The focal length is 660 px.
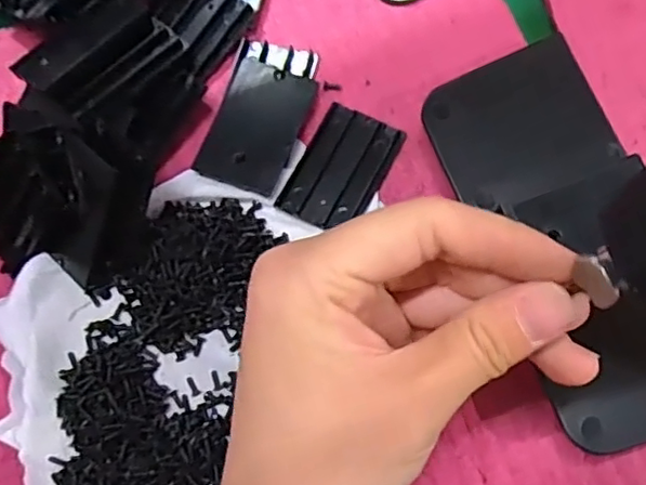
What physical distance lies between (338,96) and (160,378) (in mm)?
139

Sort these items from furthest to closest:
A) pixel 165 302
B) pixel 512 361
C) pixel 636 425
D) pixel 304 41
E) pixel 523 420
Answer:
pixel 304 41 → pixel 165 302 → pixel 523 420 → pixel 636 425 → pixel 512 361

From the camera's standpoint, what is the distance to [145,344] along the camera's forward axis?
27.8 cm

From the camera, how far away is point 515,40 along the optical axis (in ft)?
0.957

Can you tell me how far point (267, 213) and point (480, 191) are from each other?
89 millimetres

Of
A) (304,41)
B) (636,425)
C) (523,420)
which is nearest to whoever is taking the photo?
(636,425)

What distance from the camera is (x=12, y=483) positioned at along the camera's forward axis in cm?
27.3

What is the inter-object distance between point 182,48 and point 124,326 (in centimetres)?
11.9

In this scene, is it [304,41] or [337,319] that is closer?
[337,319]

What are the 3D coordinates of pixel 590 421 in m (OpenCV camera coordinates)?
(0.096, 0.064, 0.223)

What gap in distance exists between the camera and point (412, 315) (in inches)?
8.06

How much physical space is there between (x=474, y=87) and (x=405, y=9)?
0.061 metres

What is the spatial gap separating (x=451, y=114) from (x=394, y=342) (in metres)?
0.110

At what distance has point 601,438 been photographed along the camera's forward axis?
0.222 metres

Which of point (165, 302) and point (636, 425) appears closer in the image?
point (636, 425)

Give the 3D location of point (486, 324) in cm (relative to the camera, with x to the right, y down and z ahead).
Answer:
(4.4, 2.2, 17.4)

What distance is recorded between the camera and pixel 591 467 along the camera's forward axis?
0.783ft

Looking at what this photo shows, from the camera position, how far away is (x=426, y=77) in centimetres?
29.4

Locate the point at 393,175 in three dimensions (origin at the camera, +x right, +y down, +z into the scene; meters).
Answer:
(0.031, -0.028, 0.282)

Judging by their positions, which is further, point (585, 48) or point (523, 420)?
point (585, 48)

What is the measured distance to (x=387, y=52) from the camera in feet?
0.986

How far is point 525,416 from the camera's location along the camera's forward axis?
0.249m

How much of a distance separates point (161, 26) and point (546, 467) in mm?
241
